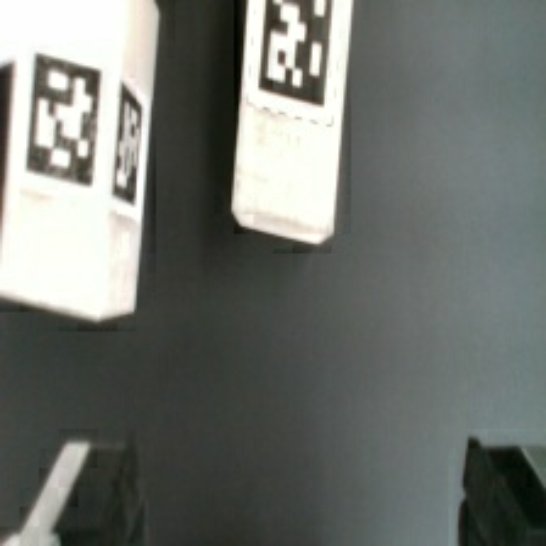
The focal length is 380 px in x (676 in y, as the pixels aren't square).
### Can you tell me which is farther away, the point at (49, 283) or the point at (205, 347)?
the point at (205, 347)

### Can you tell me which is farther away, the point at (28, 171) or the point at (532, 125)?
the point at (532, 125)

### How far from the camera would you say the point at (32, 325) is?
14.4 centimeters

### From the camera, how far is the point at (142, 427)?
14.4 centimeters

### Next, the distance between the point at (28, 171) and the point at (142, 427).
6.3 centimeters

